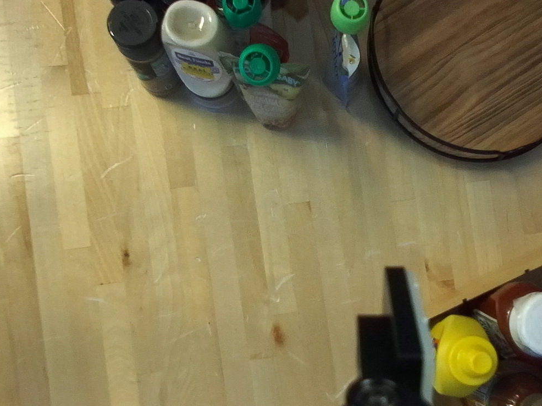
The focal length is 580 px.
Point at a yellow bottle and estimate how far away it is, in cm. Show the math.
Position in the image: (465, 358)
Endpoints: (462, 316), (467, 395)
Size in the image = √((467 - 462)² + (395 - 316)²) = 79 px
True size ≈ 6.6 cm
Distance = focal length · true size / size in the image = 580 · 6.6 / 79 = 48.5 cm
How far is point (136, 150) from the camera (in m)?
0.594
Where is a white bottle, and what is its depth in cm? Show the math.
Position in the image: (197, 37)
Endpoints: (170, 59), (230, 36)
Size in the image = √((230 - 170)² + (59 - 36)²) = 64 px
True size ≈ 5.7 cm
Distance = focal length · true size / size in the image = 580 · 5.7 / 64 = 51.7 cm
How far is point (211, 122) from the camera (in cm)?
60.2
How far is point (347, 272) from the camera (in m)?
0.605
